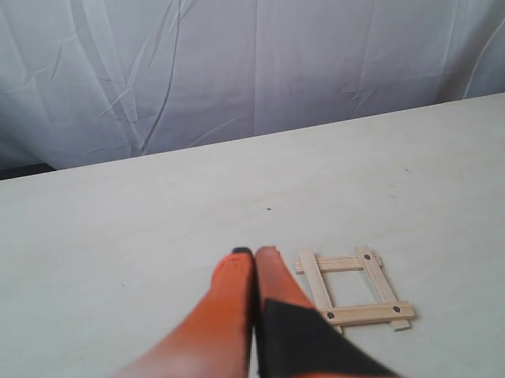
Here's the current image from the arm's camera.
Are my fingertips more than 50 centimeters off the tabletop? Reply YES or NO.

NO

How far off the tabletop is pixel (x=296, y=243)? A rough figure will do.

0 centimeters

